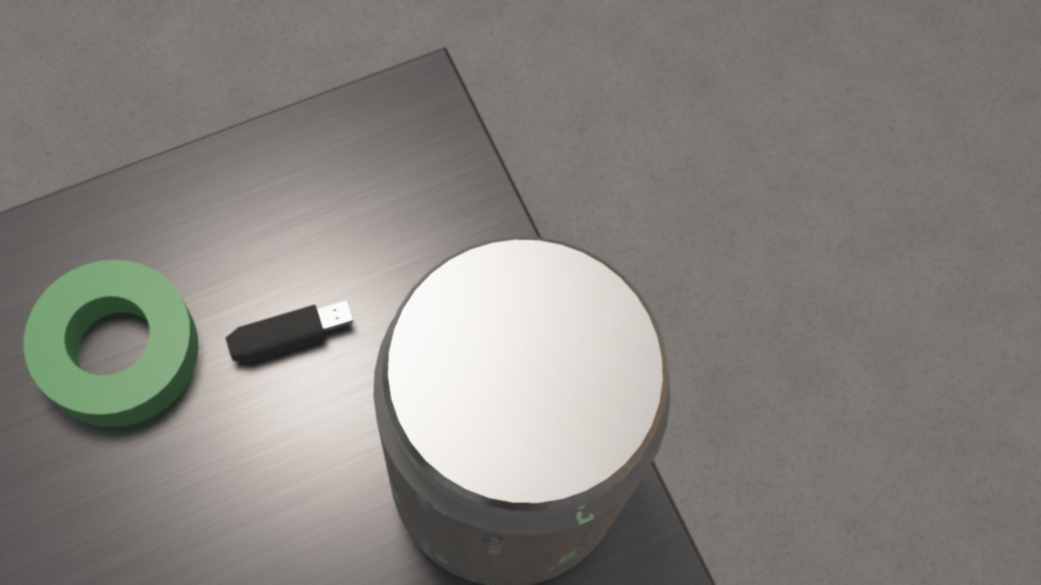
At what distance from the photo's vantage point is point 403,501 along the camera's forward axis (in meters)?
0.419

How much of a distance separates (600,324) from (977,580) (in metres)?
1.028

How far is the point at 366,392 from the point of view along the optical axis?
50.4 cm

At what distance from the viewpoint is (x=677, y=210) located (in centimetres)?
138.8

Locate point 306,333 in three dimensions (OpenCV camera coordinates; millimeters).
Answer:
(-83, 16, 498)

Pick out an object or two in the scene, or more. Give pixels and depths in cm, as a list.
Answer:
- jar (518, 407): 36.2 cm

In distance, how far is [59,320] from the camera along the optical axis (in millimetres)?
488

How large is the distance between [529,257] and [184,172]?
0.704 feet

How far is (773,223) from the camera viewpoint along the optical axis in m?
1.388

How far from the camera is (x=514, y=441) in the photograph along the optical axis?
1.175ft

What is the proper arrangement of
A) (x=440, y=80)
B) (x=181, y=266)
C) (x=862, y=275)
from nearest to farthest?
(x=181, y=266) < (x=440, y=80) < (x=862, y=275)

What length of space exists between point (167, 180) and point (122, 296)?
2.44 inches

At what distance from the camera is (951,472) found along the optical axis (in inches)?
51.23

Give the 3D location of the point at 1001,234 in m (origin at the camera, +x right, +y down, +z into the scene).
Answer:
(0.525, -0.063, 1.397)

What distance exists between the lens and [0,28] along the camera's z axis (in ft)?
4.667

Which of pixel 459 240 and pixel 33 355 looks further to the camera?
pixel 459 240

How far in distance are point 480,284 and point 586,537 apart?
0.095 metres

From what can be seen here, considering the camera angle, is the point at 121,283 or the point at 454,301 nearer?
the point at 454,301
